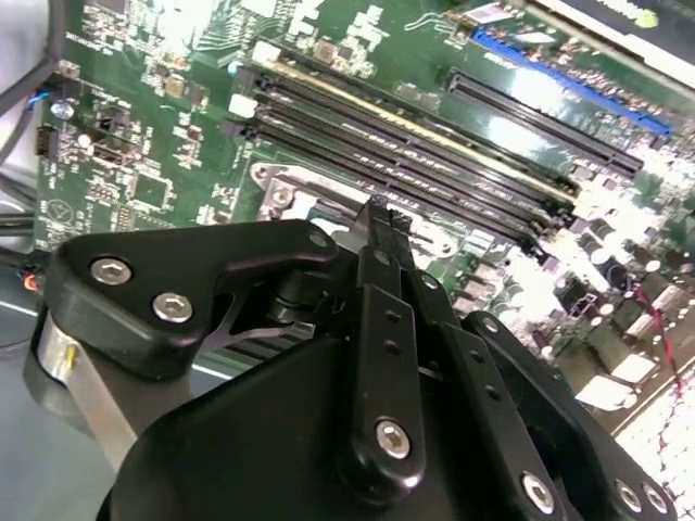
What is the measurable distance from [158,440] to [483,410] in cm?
5.3

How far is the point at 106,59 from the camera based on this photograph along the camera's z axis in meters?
0.17

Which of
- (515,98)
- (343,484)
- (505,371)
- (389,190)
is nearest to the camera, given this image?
(343,484)

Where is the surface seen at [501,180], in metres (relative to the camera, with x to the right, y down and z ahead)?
(0.068, -0.034, 0.189)

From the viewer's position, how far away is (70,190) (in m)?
0.20

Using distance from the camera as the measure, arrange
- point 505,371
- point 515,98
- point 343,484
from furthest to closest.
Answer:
1. point 515,98
2. point 505,371
3. point 343,484

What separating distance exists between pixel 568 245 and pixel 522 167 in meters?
0.04

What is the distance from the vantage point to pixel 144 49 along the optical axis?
17.1cm

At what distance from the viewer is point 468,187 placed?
7.52 inches

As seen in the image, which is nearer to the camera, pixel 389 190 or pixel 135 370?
pixel 135 370

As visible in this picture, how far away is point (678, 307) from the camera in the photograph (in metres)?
0.20

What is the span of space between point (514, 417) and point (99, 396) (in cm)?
7.1

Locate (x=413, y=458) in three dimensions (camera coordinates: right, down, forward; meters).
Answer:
(0.010, 0.029, 0.061)

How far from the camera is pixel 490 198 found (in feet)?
0.63

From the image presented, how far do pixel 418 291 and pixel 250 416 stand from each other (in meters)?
0.07

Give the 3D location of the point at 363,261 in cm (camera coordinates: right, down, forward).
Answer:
(0.5, 0.1, 11.3)

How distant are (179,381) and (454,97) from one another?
152mm

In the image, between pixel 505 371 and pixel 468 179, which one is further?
pixel 468 179

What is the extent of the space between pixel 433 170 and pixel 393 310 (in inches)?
4.33

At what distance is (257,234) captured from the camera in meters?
0.10

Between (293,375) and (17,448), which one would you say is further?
(17,448)

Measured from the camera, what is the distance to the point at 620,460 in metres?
0.09

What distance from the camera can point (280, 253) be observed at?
0.326 feet
